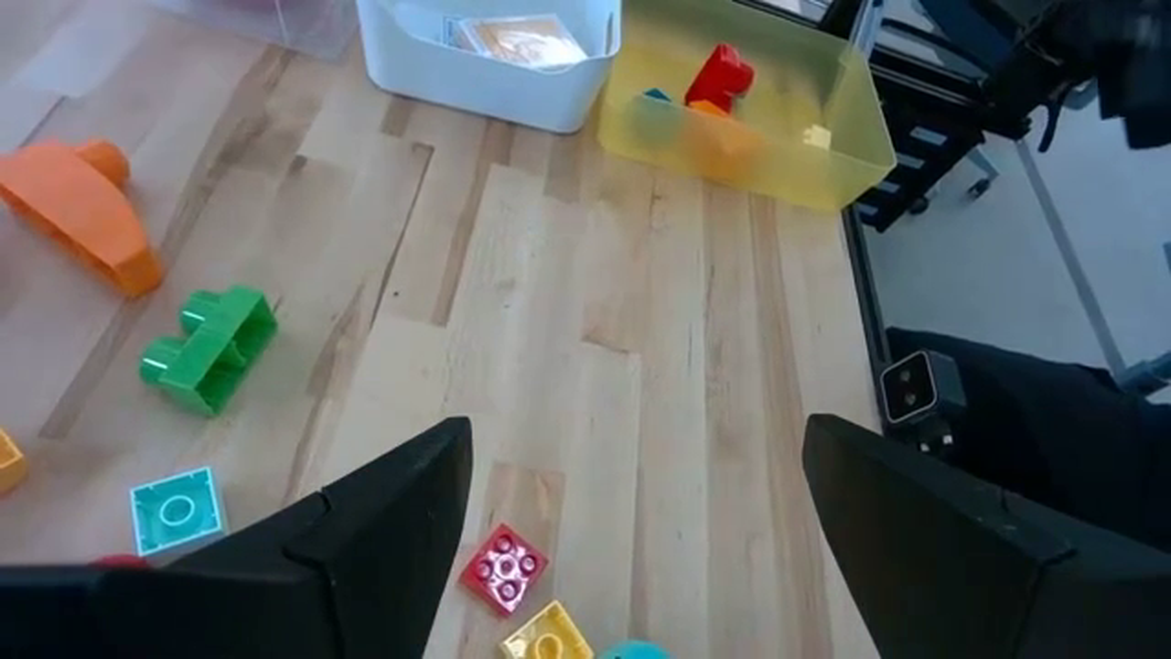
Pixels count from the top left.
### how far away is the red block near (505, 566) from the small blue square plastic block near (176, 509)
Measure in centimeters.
15 centimeters or so.

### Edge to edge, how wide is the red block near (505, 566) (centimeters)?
Probably around 3 centimeters.

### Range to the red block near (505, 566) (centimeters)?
I'd say 30 centimeters.

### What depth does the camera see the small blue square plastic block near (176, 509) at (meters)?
Around 0.27 meters.

